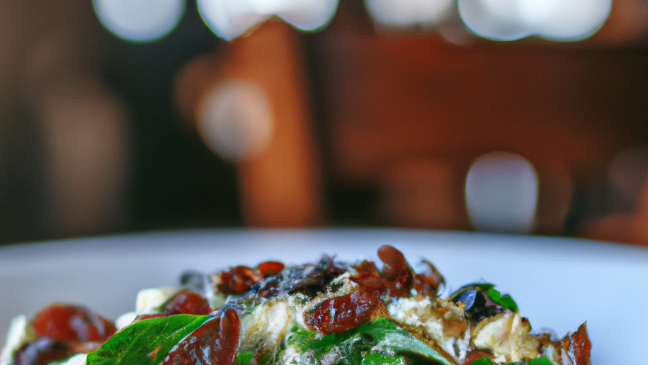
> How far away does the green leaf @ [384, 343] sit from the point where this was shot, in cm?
~23.4 centimetres
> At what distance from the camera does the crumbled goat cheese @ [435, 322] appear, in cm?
~24.3 centimetres
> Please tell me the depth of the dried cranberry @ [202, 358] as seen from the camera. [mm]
~224 millimetres
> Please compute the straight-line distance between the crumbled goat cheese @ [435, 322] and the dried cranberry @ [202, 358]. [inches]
~2.0 inches
